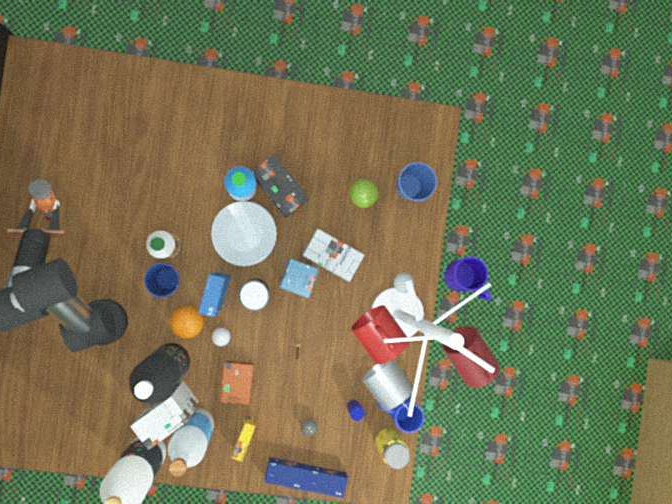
Prompt: What's the difference between how far the spot at (273,500) is and how far the bottle at pixel (159,373) is from the camera? Roughly is fine.
Response: 4 ft

Prompt: What's the difference between how far the spot at (149,41) is and how far the spot at (219,339) is from the camera? Roughly is fine.
Response: 3 ft

Prompt: What's the difference between how far the spot at (597,469) is and how far the spot at (148,398) is from the camera? Roughly is fine.
Response: 4 ft

Prompt: Which one is deeper in the image, the cup at pixel (416,182) or the box at pixel (165,416)?
Response: the cup

Prompt: For this image, determine the depth of the spot at (267,195). Roughly is fine.
Response: 5 ft

